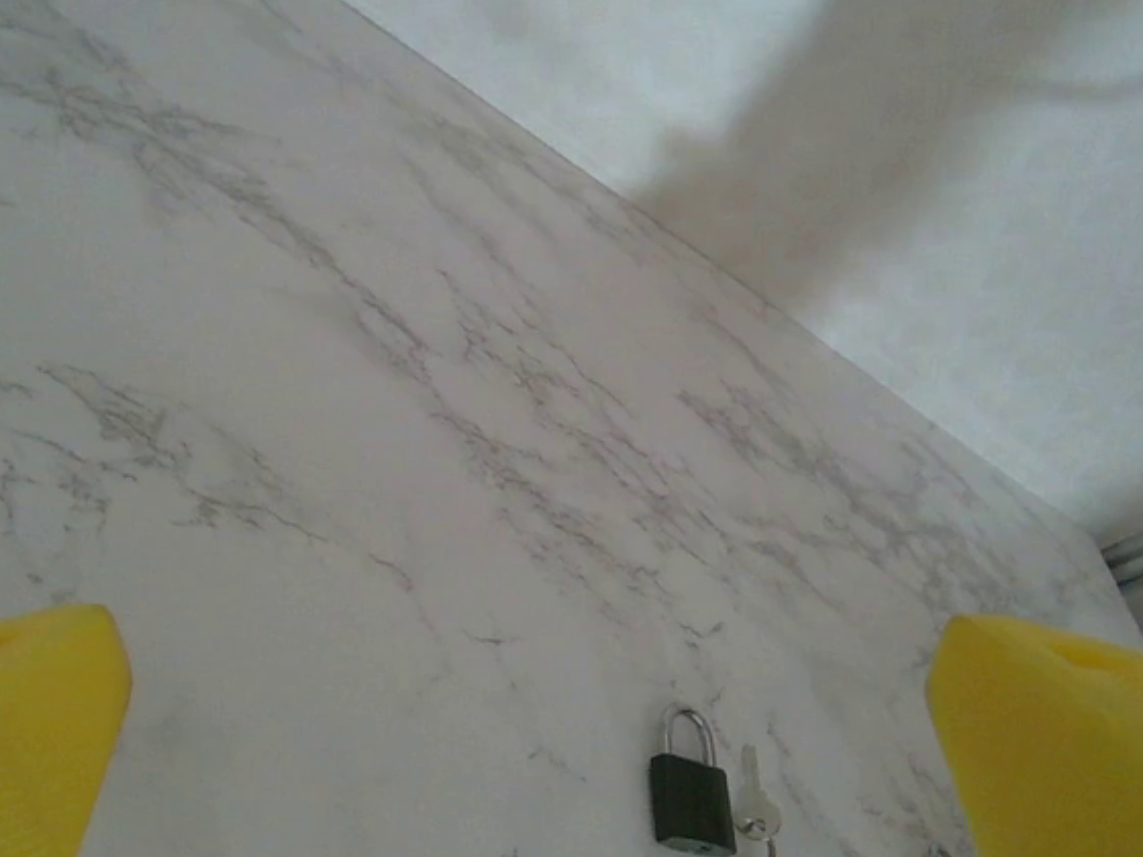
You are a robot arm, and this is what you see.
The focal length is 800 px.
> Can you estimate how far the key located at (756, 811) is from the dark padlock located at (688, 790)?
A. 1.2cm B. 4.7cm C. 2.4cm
B. 4.7cm
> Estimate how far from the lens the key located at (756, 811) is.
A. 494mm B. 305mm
B. 305mm
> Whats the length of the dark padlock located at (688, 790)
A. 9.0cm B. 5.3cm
B. 5.3cm
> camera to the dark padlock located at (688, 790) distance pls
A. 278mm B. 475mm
A. 278mm
